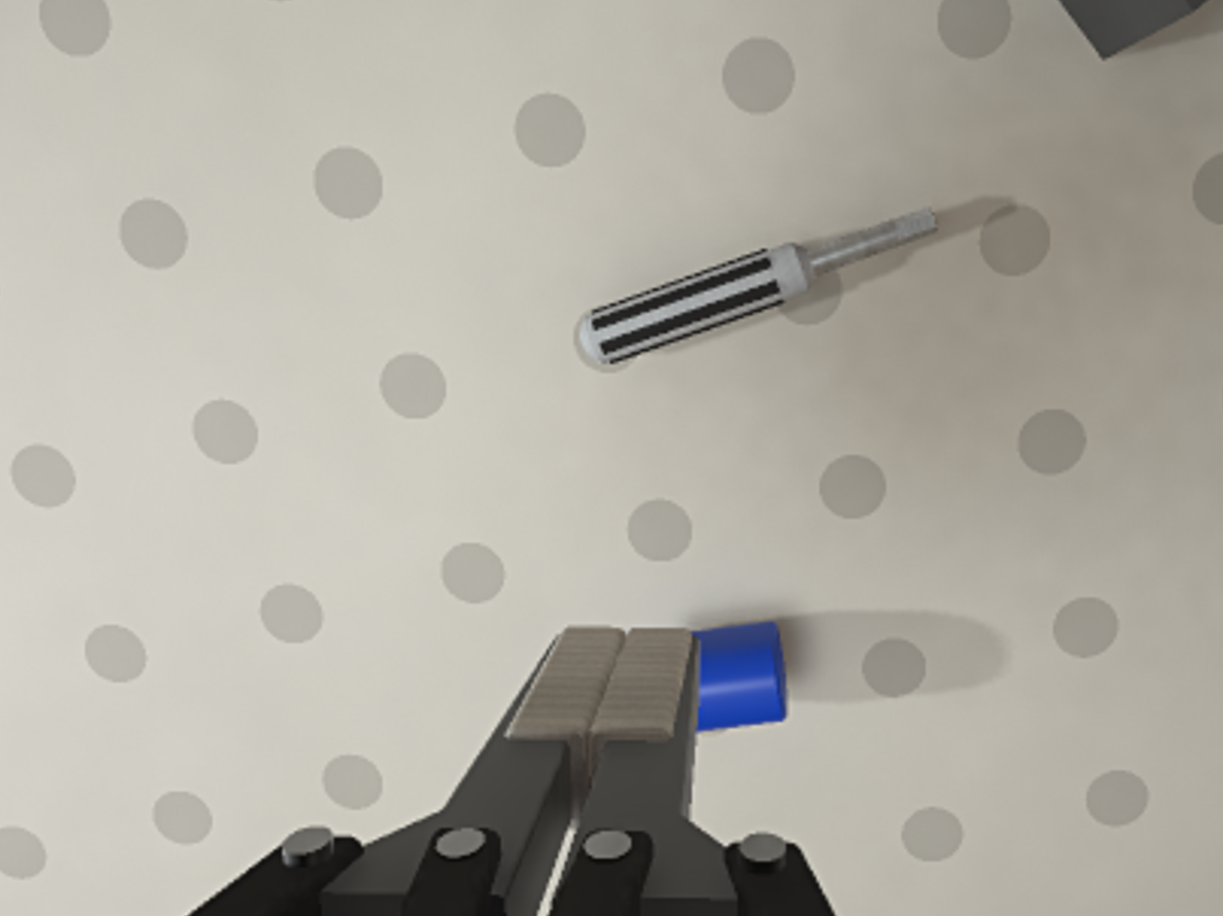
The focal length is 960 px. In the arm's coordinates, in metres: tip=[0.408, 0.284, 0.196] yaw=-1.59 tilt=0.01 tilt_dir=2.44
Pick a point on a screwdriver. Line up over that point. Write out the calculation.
Screwdriver: pixel (732, 289)
Where the gripper would land: (697, 473)
Offset right in the picture ≈ 0.012 m
Offset up in the picture ≈ 0.052 m
Picture right, in the arm's axes = (cos(yaw), sin(yaw)) = (cos(-1.59), sin(-1.59)) = (-0.019, -1.000)
Picture up, in the arm's axes = (-sin(yaw), cos(yaw)) = (1.000, -0.019)
Move = offset right × picture right + offset up × picture up = 0.012 × (-0.019, -1.000) + 0.052 × (1.000, -0.019) = (0.052, -0.013) m
Target = tip + move = (0.408, 0.284) + (0.052, -0.013) = (0.460, 0.271) m
Distance to move = √(0.052² + (-0.013)²) = 0.054 m
Lined up already (within 0.02 m)? 0.054 ≥ 0.02, so no
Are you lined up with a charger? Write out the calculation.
Charger: pixel (741, 677)
Where the gripper would land: (697, 473)
Offset right in the picture ≈ 0.014 m
Offset up in the picture ≈ -0.050 m
Picture right, in the arm's axes = (cos(yaw), sin(yaw)) = (cos(-1.59), sin(-1.59)) = (-0.019, -1.000)
Picture up, in the arm's axes = (-sin(yaw), cos(yaw)) = (1.000, -0.019)
Move = offset right × picture right + offset up × picture up = 0.014 × (-0.019, -1.000) + (-0.050) × (1.000, -0.019) = (-0.050, -0.013) m
Target = tip + move = (0.408, 0.284) + (-0.050, -0.013) = (0.358, 0.271) m
Distance to move = √((-0.050)² + (-0.013)²) = 0.052 m
Lined up (within 0.02 m)? 0.052 ≥ 0.02, so no
